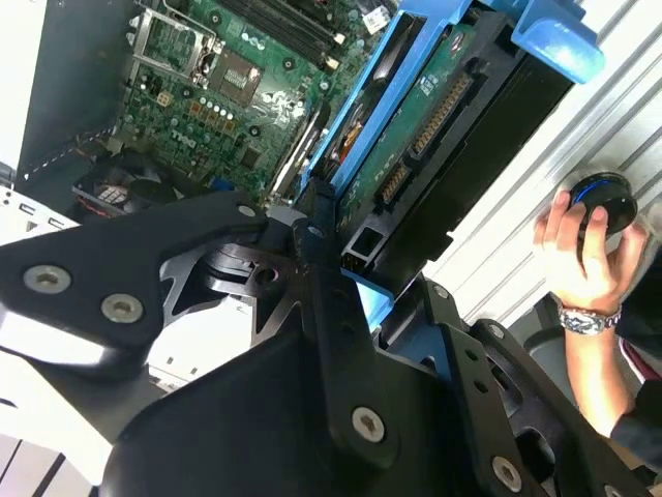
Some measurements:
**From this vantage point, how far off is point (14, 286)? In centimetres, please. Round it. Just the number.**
6

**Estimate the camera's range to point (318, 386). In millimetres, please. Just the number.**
68

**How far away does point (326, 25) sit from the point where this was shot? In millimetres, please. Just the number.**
355

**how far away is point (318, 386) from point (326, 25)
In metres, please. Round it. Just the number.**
0.36

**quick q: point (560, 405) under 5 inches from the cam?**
yes

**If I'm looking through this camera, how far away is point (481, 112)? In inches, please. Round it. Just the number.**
4

